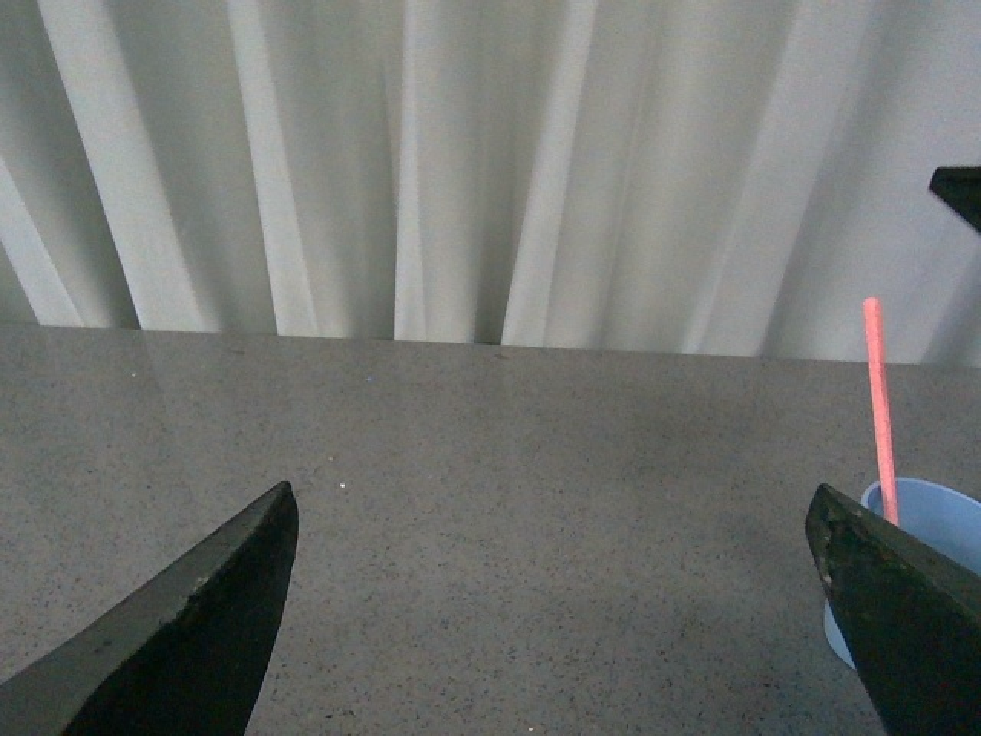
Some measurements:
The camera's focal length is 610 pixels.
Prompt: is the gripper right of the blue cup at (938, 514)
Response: No

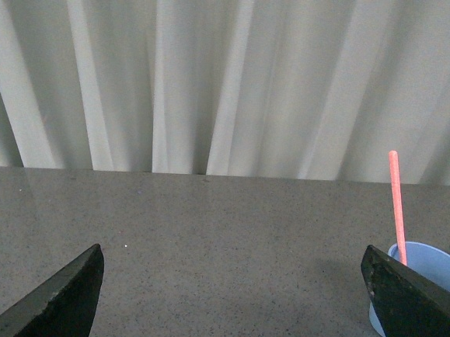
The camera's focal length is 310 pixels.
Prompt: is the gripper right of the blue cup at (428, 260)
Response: No

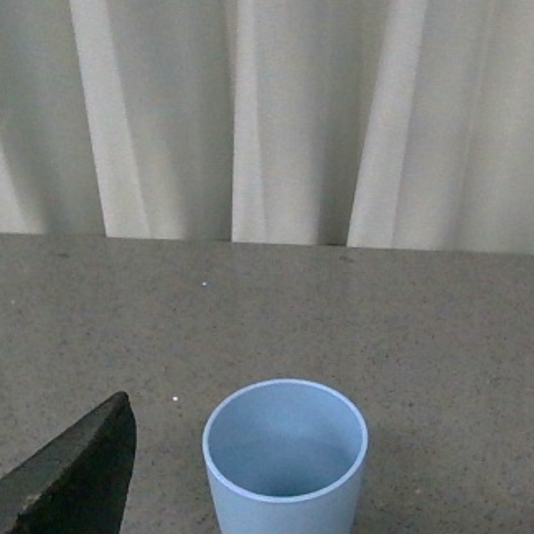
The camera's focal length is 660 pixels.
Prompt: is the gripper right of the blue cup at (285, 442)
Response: Yes

